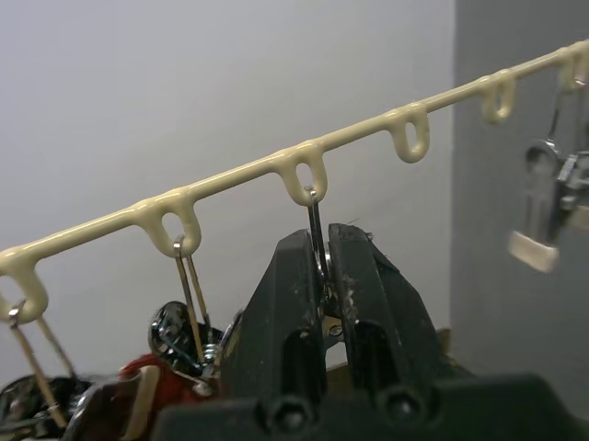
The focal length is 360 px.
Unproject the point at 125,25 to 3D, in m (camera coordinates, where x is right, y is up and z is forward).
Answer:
(-0.287, 0.313, 0.583)

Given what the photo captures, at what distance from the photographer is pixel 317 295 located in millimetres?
75

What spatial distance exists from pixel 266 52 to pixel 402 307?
0.658 meters

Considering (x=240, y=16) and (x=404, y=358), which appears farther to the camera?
(x=240, y=16)

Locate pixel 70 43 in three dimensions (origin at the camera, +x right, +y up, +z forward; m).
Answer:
(-0.374, 0.281, 0.576)

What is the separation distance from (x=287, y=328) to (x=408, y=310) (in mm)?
23

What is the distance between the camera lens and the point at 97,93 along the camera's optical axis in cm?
60.8

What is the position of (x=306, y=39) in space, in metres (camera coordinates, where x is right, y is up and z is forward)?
(0.006, 0.318, 0.649)

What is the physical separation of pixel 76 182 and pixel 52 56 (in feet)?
0.680

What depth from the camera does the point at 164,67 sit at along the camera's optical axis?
2.027 feet

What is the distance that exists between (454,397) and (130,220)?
9.1cm

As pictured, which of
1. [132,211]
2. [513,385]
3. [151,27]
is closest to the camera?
[513,385]

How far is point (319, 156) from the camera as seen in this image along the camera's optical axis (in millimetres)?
115

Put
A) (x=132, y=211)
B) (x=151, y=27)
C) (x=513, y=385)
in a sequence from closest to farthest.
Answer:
(x=513, y=385) < (x=132, y=211) < (x=151, y=27)

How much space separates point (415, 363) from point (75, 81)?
2.336ft

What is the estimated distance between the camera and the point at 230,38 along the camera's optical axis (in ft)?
2.048

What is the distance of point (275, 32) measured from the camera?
63.3cm

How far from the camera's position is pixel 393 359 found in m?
0.061

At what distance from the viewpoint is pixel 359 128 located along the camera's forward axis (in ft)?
0.404

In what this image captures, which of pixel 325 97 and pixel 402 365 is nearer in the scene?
pixel 402 365

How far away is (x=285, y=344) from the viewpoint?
6.5 centimetres

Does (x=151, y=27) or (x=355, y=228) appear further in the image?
(x=151, y=27)
